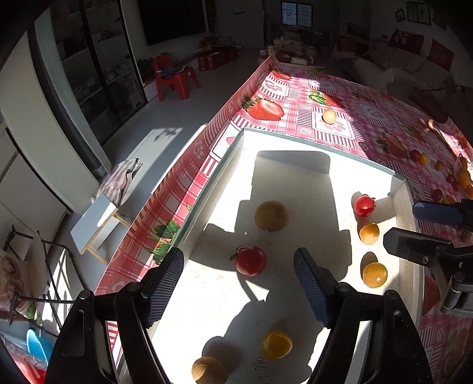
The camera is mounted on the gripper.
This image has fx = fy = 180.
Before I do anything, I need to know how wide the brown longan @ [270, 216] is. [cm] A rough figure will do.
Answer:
Close to 3 centimeters.
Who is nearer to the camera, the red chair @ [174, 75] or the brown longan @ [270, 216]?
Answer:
The brown longan is closest.
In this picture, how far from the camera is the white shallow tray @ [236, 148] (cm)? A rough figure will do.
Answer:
19 centimeters.
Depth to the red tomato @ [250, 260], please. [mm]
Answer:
That's 122 millimeters.
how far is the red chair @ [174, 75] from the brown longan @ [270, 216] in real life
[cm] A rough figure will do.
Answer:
Around 195 centimeters.
